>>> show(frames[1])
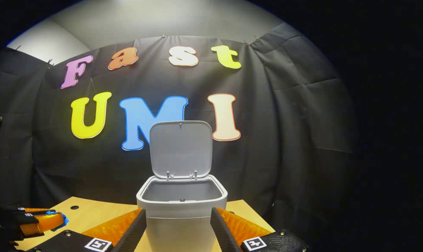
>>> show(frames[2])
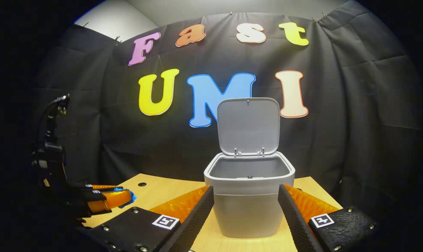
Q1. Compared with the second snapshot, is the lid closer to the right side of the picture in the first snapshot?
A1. no

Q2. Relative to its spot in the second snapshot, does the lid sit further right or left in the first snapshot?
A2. left

